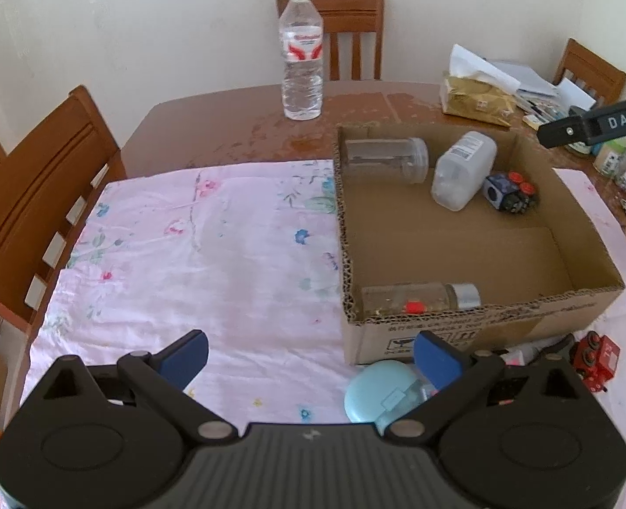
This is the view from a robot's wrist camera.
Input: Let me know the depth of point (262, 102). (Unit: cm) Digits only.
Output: 54.5
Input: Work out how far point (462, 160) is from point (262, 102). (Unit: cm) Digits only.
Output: 39.6
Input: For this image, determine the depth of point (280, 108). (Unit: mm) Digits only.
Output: 524
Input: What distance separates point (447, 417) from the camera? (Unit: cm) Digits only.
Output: 6.2
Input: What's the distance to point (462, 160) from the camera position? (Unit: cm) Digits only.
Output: 28.7
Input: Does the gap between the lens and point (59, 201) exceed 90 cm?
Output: Nope
